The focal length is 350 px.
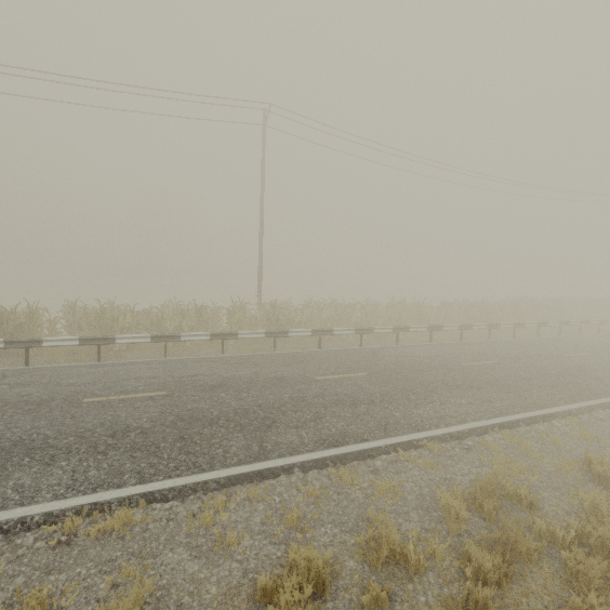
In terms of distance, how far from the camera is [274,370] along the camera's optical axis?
11103 mm

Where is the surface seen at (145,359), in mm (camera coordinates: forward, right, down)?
(12162, -5428, 1863)

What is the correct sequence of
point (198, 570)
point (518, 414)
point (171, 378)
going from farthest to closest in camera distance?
point (171, 378) > point (518, 414) > point (198, 570)

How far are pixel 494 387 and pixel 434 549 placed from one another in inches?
279

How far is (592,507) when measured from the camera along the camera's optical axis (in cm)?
499

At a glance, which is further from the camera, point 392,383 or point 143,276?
point 143,276

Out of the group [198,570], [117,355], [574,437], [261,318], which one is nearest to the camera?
[198,570]

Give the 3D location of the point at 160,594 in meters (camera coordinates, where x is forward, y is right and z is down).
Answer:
(4.00, -1.59, 3.20)

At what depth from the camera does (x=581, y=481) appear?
20.4ft

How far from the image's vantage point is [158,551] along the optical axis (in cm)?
457

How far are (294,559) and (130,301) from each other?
33.7 metres

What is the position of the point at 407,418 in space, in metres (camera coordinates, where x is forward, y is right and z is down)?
(8.15, 2.43, 2.67)

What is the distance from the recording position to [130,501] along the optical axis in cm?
532

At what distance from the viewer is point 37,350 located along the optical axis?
13.3m

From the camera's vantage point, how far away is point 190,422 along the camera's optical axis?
750cm

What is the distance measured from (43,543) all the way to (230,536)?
2352mm

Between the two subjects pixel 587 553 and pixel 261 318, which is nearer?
pixel 587 553

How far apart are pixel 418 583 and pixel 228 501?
285 centimetres

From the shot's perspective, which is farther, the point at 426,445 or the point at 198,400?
the point at 198,400

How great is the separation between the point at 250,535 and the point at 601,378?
13.2 metres
